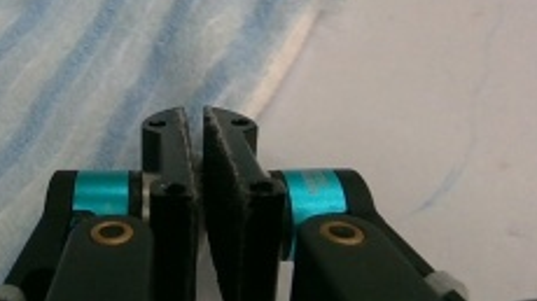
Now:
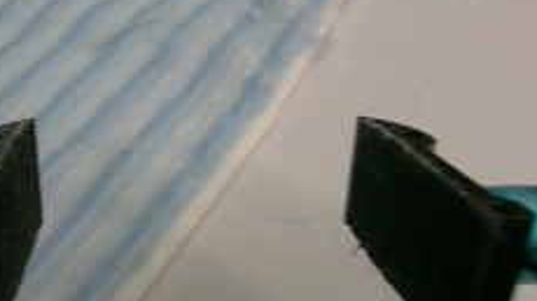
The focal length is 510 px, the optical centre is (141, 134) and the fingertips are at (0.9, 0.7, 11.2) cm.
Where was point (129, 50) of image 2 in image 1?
[65, 5]
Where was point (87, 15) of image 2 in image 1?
out of view
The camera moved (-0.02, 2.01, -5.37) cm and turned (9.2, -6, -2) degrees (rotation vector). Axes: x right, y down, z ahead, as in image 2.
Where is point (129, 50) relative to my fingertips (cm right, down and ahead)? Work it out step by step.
Match in image 1: (65, 5)
Lens distortion: small
Without the rotation = (65, 5) rotated by (-9.2, 6, 2) degrees = (123, 89)
Parallax in y = 89 - 50 = 39 px
Pixels from centre = 89 - 134 = -45 px
Depth = (focal length × move down - pixels from centre × move ahead) / parallax = (510 × 2.01 - (-45) × (-5.37)) / 39 = (1025.1 - 241.65) / 39 = 783.45 / 39 = 20.1 cm
Right of the camera = (x - centre x) × depth / focal length = (129 - 141) × 20.1 / 510 = -0.5 cm
Down from the camera = (y - centre y) × depth / focal length = (50 - 134) × 20.1 / 510 = -3.3 cm
From the fingertips = (right, down, depth) - fingertips = (-0.5, -3.3, 20.1) - (0.9, 0.7, 11.2) = (-1.4, -4.0, 8.9) cm
Would the fingertips close on that exact spot? no
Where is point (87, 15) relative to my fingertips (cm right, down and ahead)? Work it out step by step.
Match in image 1: out of view, so can't triangulate
Estimated depth ≈ 21.6 cm
Right of the camera = (x - centre x) × depth / focal length = (87 - 141) × 21.6 / 510 = -2.3 cm
Down from the camera = (y - centre y) × depth / focal length = (15 - 134) × 21.6 / 510 = -5.0 cm
From the fingertips = (right, down, depth) - fingertips = (-2.3, -5.0, 21.6) - (0.9, 0.7, 11.2) = (-3.2, -5.7, 10.4) cm
Would the fingertips close on that exact spot? no
